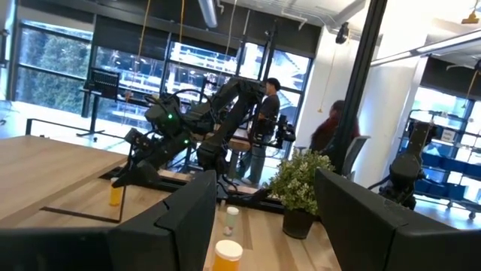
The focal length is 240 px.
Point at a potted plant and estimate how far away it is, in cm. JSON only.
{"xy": [291, 185], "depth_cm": 55.7}
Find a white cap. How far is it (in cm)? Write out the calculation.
Location: (229, 251)
Edge pixels: (216, 243), (240, 256)
Span in the image = √((240 - 216)² + (256 - 243)²) = 27 px
Real span ≈ 4.4 cm
Depth = focal length · real span / span in the image = 240 · 4.4 / 27 = 39.1 cm
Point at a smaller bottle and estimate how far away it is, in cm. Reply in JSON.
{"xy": [233, 211], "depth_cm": 55.6}
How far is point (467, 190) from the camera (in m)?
3.693
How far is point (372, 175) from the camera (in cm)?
393.0
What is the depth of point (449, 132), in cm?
379.9
